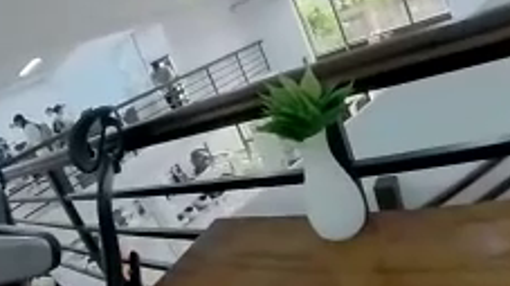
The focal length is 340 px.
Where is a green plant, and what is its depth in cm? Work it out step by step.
Position in the image: (299, 106)
Edge pixels: (291, 141), (313, 75)
Size in the image = √((313 − 291)² + (141 − 75)²) = 70 px
Actual size ≈ 11.5 cm
Distance from the camera = focal length × actual size ÷ size in the image = 340 × 11.5 ÷ 70 = 55.9 cm
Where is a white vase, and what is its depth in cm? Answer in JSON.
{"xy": [335, 208], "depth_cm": 56.9}
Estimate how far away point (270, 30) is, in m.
6.67
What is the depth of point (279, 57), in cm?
659.3
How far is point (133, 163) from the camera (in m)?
5.27
